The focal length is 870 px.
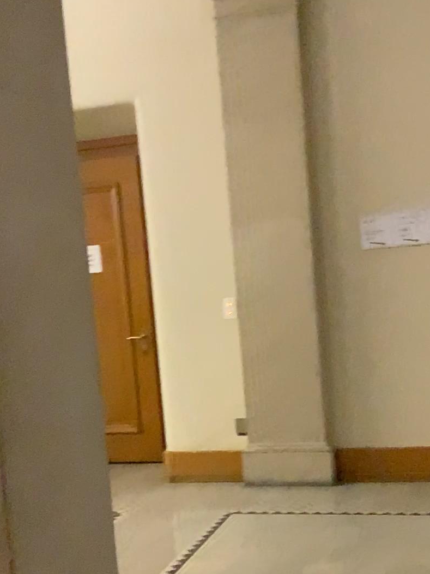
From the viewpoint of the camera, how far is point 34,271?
212 centimetres

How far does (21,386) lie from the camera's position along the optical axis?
2012 mm

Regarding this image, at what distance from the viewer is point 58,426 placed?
2167mm

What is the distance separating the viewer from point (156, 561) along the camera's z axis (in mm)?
4225

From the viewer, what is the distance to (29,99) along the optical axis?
7.02 feet

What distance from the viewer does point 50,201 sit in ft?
7.29

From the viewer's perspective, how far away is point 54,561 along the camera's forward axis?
81.8 inches
